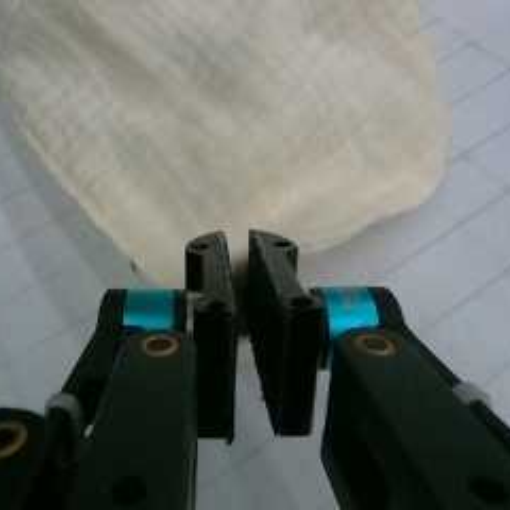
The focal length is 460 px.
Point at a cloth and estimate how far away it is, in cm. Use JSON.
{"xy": [217, 105], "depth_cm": 16.1}
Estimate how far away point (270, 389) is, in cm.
8.3
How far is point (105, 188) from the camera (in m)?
0.142
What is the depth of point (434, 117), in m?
0.165
